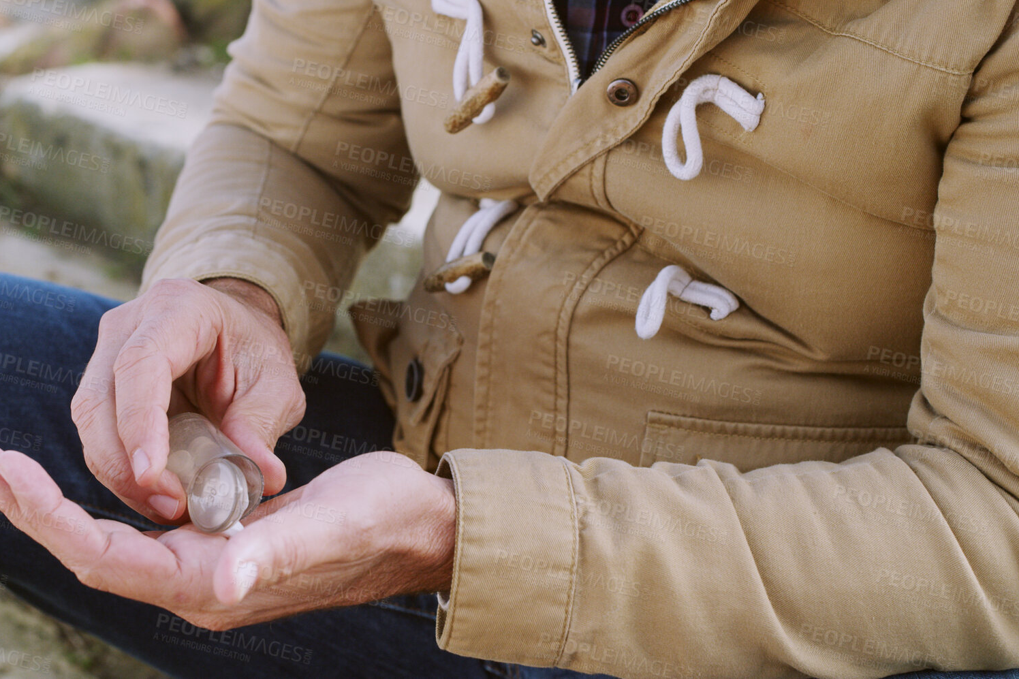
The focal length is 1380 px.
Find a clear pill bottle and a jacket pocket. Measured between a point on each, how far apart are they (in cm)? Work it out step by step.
Clear pill bottle: at (213, 473), depth ≈ 55.2 cm
Jacket pocket: at (757, 440), depth ≈ 63.2 cm
Difference across the image ≈ 23.9 cm
Depth difference = 63.2 - 55.2 = 8.0 cm
Straight-line distance = √(difference across the image² + depth difference²) = √(23.9² + 8.0²) = 25.2 cm
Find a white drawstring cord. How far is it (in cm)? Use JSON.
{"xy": [688, 123], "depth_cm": 58.9}
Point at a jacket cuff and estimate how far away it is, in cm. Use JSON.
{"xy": [511, 557], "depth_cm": 52.3}
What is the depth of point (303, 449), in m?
0.72
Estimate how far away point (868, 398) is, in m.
0.64
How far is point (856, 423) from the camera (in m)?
0.64
